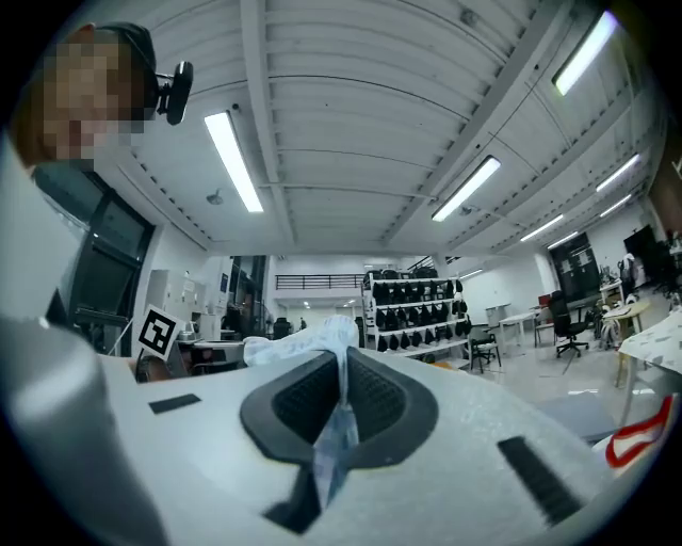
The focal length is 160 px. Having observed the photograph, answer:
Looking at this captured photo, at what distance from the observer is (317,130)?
1.286 meters

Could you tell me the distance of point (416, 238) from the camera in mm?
3485

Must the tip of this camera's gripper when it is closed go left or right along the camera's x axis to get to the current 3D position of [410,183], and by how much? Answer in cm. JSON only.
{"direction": "right", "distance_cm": 95.6}

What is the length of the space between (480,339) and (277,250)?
4434 mm

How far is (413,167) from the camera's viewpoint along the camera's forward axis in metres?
1.744

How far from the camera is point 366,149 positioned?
1.529 metres

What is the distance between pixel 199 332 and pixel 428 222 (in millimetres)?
4631

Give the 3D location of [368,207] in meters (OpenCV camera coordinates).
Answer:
(0.405, -0.963, 2.492)

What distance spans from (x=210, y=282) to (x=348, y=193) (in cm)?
355.3

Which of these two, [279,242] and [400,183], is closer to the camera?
[400,183]

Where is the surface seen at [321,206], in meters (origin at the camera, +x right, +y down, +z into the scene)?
(-0.339, -0.941, 2.394)

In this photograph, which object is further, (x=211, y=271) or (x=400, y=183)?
(x=211, y=271)

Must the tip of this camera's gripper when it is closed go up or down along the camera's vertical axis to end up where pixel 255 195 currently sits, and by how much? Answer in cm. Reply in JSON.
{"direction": "up", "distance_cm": 83.4}

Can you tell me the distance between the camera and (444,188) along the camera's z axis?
6.299ft

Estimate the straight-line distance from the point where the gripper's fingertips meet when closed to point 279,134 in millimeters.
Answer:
1898

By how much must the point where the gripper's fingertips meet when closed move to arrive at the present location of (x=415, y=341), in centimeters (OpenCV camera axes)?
(119.7, 118.7, 228.2)

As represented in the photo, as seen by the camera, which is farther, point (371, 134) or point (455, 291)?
point (455, 291)

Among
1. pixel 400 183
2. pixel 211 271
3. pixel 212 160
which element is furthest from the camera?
pixel 211 271

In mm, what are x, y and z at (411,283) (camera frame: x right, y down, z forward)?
(1241, 293, 2760)

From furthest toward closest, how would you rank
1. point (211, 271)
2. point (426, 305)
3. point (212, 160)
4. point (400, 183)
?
point (211, 271) → point (426, 305) → point (400, 183) → point (212, 160)

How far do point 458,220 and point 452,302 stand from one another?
1676 mm

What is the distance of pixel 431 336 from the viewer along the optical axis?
2.449 meters

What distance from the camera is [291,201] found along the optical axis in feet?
7.265

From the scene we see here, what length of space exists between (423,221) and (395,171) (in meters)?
1.400

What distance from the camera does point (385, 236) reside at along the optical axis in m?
3.393

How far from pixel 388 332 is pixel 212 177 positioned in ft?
11.004

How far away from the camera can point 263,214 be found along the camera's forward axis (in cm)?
244.0
